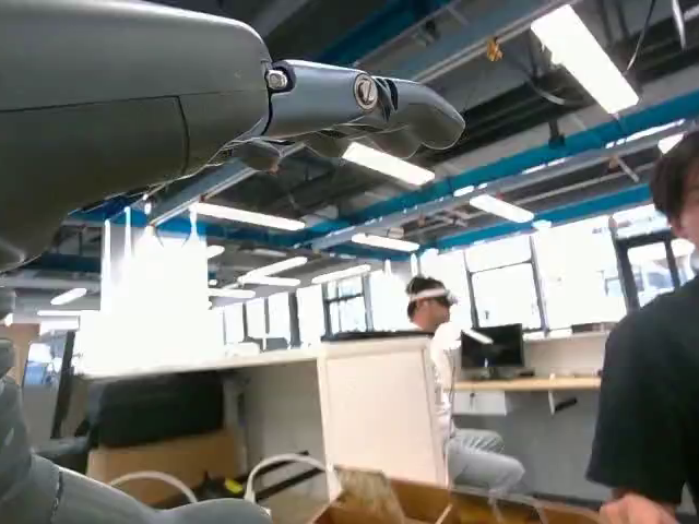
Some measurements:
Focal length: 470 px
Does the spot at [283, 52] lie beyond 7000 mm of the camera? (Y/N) N
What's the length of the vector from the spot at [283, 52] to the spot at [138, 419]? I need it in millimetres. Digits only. 2694
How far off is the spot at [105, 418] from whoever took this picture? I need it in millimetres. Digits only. 722
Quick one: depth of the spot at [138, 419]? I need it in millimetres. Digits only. 739
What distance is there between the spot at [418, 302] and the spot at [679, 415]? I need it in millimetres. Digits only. 1402
